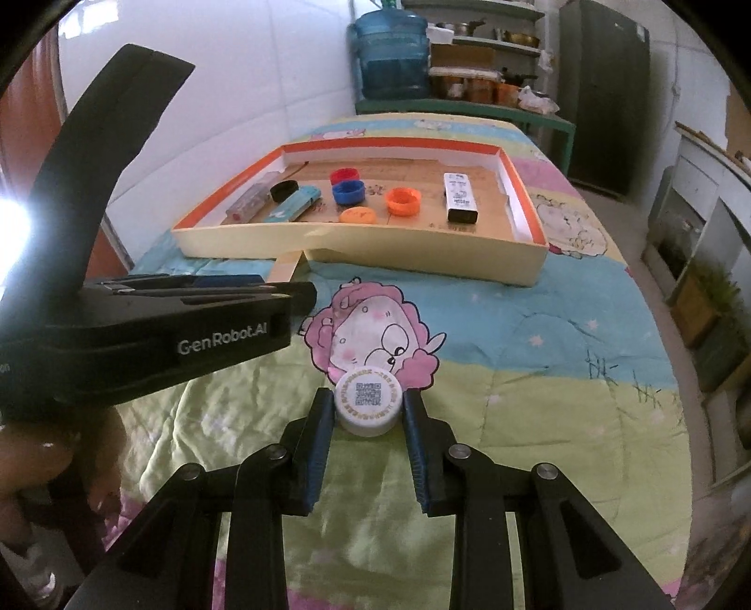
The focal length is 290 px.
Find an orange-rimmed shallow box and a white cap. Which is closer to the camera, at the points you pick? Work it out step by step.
Orange-rimmed shallow box: pixel (504, 248), depth ≈ 15.3 cm
White cap: pixel (366, 394), depth ≈ 11.8 cm
Comparison: 11.8 < 15.3
Answer: white cap
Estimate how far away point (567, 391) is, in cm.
12.1
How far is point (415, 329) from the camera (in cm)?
15.4
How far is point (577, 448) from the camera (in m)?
0.101
